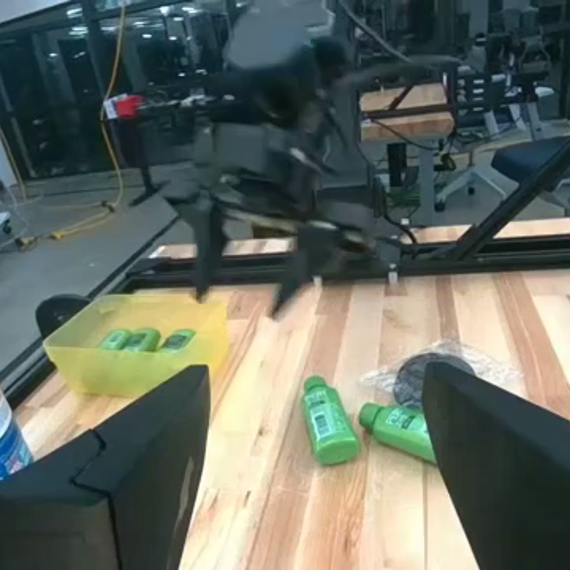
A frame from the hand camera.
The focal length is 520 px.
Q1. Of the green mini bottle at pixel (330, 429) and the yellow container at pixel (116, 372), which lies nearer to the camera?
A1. That would be the green mini bottle.

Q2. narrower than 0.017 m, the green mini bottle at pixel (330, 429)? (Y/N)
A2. N.

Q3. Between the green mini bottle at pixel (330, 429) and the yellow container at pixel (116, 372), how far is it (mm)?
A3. Around 252 mm, point to point.

